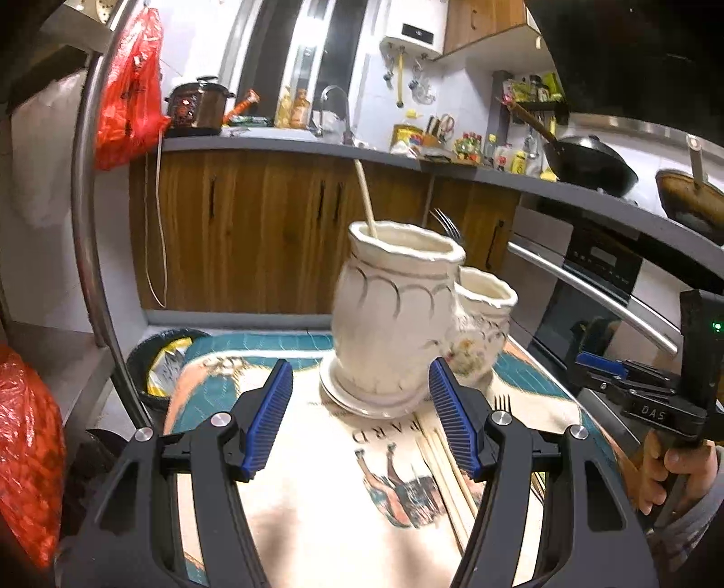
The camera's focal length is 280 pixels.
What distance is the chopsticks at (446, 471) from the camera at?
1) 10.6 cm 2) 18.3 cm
2
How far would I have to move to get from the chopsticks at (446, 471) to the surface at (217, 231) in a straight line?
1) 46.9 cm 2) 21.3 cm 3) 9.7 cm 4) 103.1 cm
4
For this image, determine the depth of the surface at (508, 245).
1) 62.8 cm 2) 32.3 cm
1
